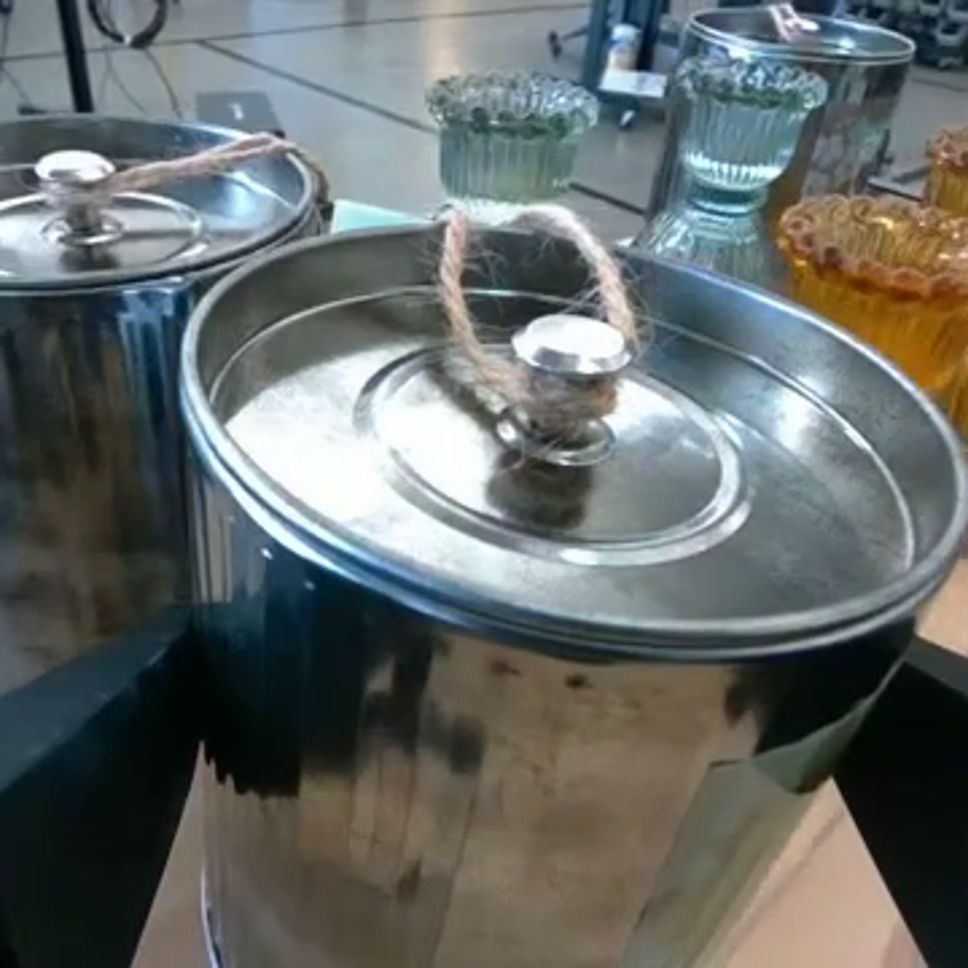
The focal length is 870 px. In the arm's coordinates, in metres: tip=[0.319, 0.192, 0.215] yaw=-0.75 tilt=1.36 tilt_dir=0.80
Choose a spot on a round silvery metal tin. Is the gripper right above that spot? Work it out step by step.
Round silvery metal tin: pixel (762, 525)
Spot straight below the gripper: (513, 645)
Offset right in the picture: about 0.019 m
Offset up in the picture: about -0.016 m (measured parallel to the ground, though from here the point appears above the landing spot)
Picture right, in the arm's axes = (cos(yaw), sin(yaw)) = (cos(-0.75), sin(-0.75)) = (0.732, -0.682)
Picture up, in the arm's axes = (-sin(yaw), cos(yaw)) = (0.682, 0.732)
Move = offset right * picture right + offset up * picture up = 0.019 * (0.732, -0.682) + (-0.016) * (0.682, 0.732) = (0.003, -0.025) m
Target = tip + move = (0.319, 0.192) + (0.003, -0.025) = (0.322, 0.167) m
Distance to move = sqrt(0.003^2 + (-0.025)^2) = 0.025 m
Lined up (within 0.02 m)? 0.025 >= 0.02, so no
